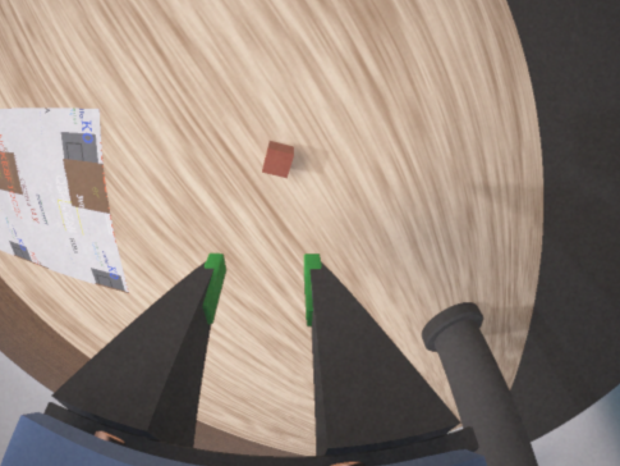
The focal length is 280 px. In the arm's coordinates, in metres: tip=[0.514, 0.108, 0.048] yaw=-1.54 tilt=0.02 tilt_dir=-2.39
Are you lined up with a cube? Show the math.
Cube: pixel (278, 159)
Spot straight below the gripper: (274, 157)
Offset right in the picture ~ 0.002 m
Offset up in the picture ~ -0.001 m
Picture right, in the arm's axes = (cos(yaw), sin(yaw)) = (cos(-1.54), sin(-1.54)) = (0.031, -1.000)
Picture up, in the arm's axes = (-sin(yaw), cos(yaw)) = (1.000, 0.031)
Move = offset right * picture right + offset up * picture up = 0.002 * (0.031, -1.000) + (-0.001) * (1.000, 0.031) = (-0.001, -0.002) m
Goal = tip + move = (0.514, 0.108) + (-0.001, -0.002) = (0.513, 0.106) m
Length of the move = sqrt((-0.001)**2 + (-0.002)**2) = 0.002 m
Lined up (within 0.02 m)? 0.002 < 0.02, so yes
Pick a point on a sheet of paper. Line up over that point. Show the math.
Sheet of paper: pixel (40, 188)
Spot straight below the gripper: (274, 157)
Offset right in the picture ~ -0.250 m
Offset up in the picture ~ -0.025 m
Picture right, in the arm's axes = (cos(yaw), sin(yaw)) = (cos(-1.54), sin(-1.54)) = (0.031, -1.000)
Picture up, in the arm's axes = (-sin(yaw), cos(yaw)) = (1.000, 0.031)
Move = offset right * picture right + offset up * picture up = -0.250 * (0.031, -1.000) + (-0.025) * (1.000, 0.031) = (-0.033, 0.249) m
Goal = tip + move = (0.514, 0.108) + (-0.033, 0.249) = (0.481, 0.357) m
Length of the move = sqrt((-0.033)**2 + 0.249**2) = 0.251 m
Lined up before moving (within 0.02 m)? 0.251 >= 0.02, so no
